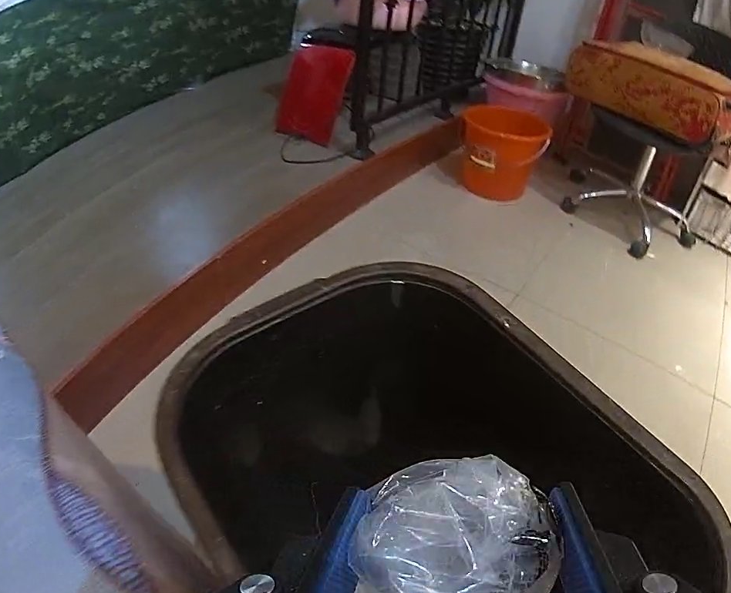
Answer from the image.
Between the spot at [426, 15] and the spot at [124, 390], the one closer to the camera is the spot at [124, 390].
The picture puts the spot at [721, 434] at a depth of 0.84 metres.
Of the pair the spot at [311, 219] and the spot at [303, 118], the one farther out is the spot at [303, 118].
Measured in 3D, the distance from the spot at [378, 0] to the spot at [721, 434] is 1.46 metres.
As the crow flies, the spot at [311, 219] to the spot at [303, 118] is 0.44 metres.
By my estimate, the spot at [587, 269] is 1.27 metres from the camera.
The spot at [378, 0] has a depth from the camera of 1.17 metres.
